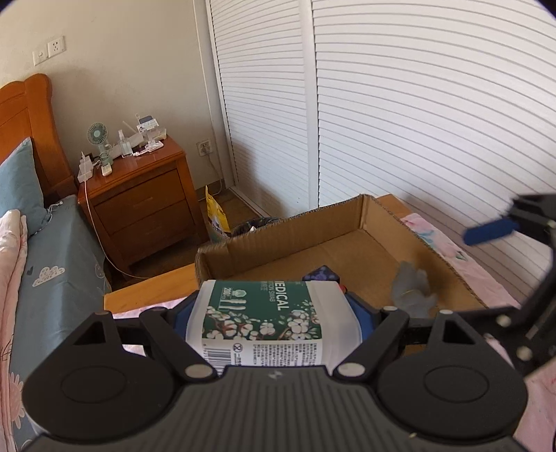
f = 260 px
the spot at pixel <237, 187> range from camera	154.7 centimeters
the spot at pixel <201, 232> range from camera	118.0 centimeters
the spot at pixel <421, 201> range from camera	51.0 centimeters
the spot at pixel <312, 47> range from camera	53.9 centimeters
